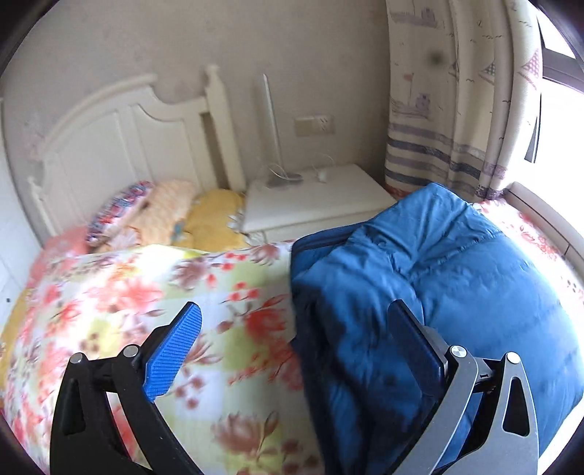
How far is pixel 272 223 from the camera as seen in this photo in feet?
2.272

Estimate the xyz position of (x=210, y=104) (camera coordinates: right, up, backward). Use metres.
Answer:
(-0.323, 0.535, -0.724)

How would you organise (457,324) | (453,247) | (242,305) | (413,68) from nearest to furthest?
(457,324)
(453,247)
(242,305)
(413,68)

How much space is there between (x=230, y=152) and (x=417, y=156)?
2.396ft

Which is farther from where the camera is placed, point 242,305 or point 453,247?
point 242,305

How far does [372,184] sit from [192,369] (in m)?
0.815

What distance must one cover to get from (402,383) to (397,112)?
82.4cm

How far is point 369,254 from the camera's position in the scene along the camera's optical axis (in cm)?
16.3

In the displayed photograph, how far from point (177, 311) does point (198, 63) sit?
3.043 ft

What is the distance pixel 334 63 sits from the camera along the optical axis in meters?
0.714

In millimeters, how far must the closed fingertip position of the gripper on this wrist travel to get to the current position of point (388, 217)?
139

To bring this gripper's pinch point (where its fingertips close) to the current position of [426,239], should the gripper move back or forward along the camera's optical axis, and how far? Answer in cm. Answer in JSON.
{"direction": "forward", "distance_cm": 5.6}

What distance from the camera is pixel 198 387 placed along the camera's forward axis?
0.602 feet

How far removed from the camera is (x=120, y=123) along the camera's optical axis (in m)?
0.679

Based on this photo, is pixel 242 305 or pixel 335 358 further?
pixel 242 305

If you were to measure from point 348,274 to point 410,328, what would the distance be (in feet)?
0.239

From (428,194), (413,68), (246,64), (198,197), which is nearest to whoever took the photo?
(428,194)

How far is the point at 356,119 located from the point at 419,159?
14.42 inches

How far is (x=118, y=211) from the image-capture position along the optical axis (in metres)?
0.624

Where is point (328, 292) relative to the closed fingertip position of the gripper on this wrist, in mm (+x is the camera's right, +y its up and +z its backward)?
(23, 1, -15)

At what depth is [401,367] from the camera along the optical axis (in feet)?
0.327

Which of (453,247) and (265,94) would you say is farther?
(265,94)

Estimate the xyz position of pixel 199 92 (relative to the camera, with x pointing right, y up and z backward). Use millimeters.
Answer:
(-384, 610, -722)

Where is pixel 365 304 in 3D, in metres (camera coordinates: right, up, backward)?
(0.044, -0.039, -0.130)

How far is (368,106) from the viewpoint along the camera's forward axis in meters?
0.839

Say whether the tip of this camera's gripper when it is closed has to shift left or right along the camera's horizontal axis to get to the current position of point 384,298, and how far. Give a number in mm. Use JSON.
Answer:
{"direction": "right", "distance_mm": 57}

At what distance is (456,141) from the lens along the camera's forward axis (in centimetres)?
47.7
